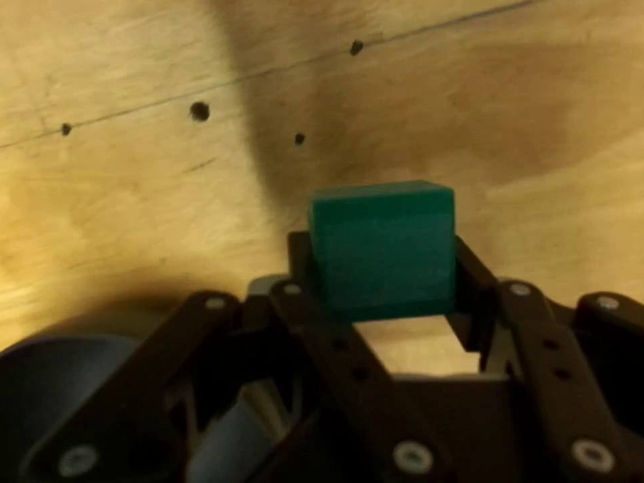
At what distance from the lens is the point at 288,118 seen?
0.239 meters

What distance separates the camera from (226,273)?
27.0cm

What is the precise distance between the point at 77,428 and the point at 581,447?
0.076m

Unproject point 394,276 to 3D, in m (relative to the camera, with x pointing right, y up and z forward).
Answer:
(0.021, -0.010, 0.145)

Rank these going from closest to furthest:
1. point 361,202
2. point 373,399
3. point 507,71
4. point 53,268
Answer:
point 373,399
point 361,202
point 507,71
point 53,268

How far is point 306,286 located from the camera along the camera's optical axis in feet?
0.419

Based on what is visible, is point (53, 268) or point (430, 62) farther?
point (53, 268)

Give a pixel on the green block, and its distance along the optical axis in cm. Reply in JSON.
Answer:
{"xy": [385, 244], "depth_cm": 14.4}

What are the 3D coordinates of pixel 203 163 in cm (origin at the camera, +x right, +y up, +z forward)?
(-6.1, 4.0, 25.0)

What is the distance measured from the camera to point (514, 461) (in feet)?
0.258

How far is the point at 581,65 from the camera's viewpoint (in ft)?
0.733

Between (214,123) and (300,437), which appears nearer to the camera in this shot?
(300,437)

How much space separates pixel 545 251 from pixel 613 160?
0.052 metres

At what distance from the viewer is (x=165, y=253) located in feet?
0.884

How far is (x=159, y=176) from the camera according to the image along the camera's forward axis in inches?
10.02

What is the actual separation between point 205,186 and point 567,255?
18.7 cm

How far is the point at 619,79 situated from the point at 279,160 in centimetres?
15.6

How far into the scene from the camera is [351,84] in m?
0.232
